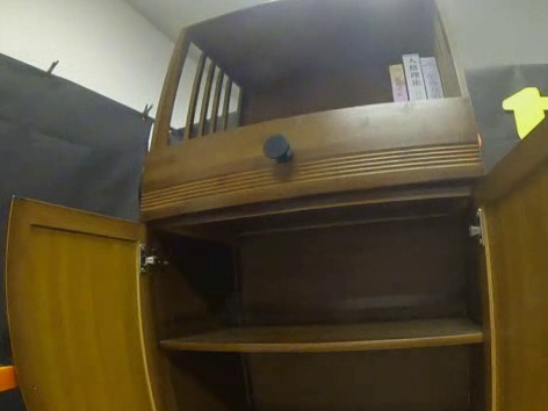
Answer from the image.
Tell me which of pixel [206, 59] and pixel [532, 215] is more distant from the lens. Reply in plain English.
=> Pixel [206, 59] is more distant.
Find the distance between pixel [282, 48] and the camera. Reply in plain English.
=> Roughly 900 mm.
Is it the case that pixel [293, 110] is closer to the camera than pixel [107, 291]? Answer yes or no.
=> No.
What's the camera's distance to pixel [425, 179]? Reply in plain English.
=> 462 mm.
